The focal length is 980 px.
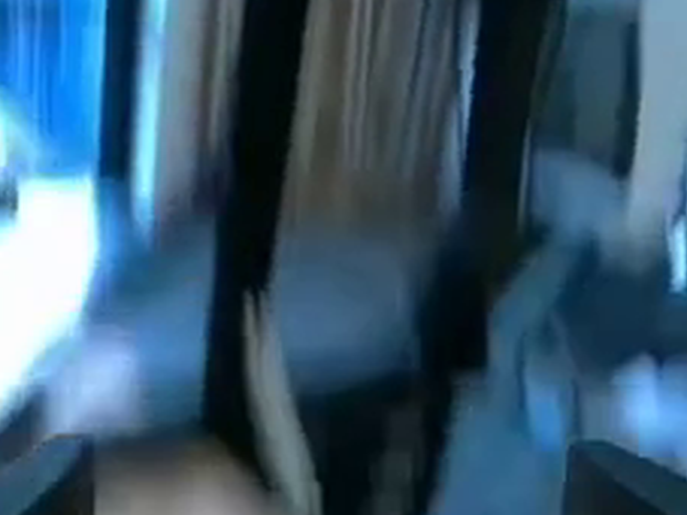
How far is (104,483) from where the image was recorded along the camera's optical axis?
669mm

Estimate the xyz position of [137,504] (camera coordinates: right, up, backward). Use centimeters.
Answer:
(-14.2, -16.9, -65.4)

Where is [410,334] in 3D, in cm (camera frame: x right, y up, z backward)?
(5.8, -7.2, -91.4)

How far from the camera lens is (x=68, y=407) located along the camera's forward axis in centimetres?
72.1

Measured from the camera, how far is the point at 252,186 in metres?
0.679

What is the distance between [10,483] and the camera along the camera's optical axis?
3.44 inches

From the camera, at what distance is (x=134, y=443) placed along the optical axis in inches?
28.36

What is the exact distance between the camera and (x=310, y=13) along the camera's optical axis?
25.97 inches

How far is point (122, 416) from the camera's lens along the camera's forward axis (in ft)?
2.373

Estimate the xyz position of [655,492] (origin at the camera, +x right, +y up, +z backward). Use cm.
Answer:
(2.8, -2.2, -9.2)

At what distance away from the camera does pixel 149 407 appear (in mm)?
744

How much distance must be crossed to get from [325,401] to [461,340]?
0.158m

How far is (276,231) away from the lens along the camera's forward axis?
69.7cm
